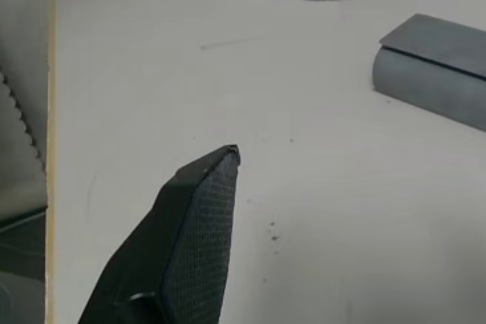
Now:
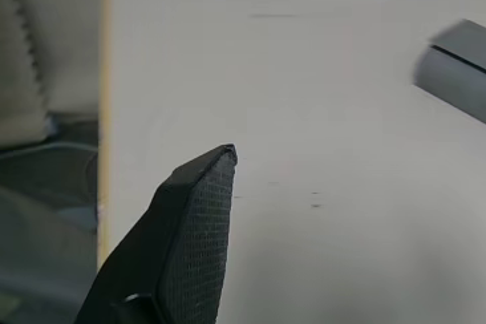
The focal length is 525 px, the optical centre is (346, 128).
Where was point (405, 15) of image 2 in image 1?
[360, 20]
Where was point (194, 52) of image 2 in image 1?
[144, 95]
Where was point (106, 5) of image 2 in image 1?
[53, 63]
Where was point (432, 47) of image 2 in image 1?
[383, 48]
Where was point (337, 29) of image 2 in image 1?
[290, 47]
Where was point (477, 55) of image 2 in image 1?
[430, 49]
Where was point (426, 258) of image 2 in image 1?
[399, 276]
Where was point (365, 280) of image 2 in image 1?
[334, 311]
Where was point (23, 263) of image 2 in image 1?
out of view
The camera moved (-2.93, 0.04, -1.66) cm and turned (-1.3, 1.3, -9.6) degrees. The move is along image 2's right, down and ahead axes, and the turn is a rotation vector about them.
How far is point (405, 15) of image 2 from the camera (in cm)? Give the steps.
Match in image 1: (360, 20)
Lens distortion: small
Corrected for the turn = (360, 20) rotated by (1.3, -1.3, 9.6) degrees = (367, 11)
Parallax in x = 367 - 405 = -38 px
Pixels from centre = 367 - 346 = 21 px
Depth = (focal length × move right - pixels from centre × move ahead) / parallax = (525 × (-2.93) - 21 × (-1.66)) / (-38) = (-1538.25 - (-34.86)) / (-38) = -1503.39 / (-38) = 39.6 cm
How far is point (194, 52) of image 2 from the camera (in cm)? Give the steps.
Match in image 1: (144, 95)
Lens distortion: small
Corrected for the turn = (144, 95) rotated by (1.3, -1.3, 9.6) degrees = (139, 48)
Parallax in x = 139 - 194 = -55 px
Pixels from centre = 139 - 346 = -207 px
Depth = (focal length × move right - pixels from centre × move ahead) / parallax = (525 × (-2.93) - (-207) × (-1.66)) / (-55) = (-1538.25 - 343.62) / (-55) = -1881.87 / (-55) = 34.2 cm
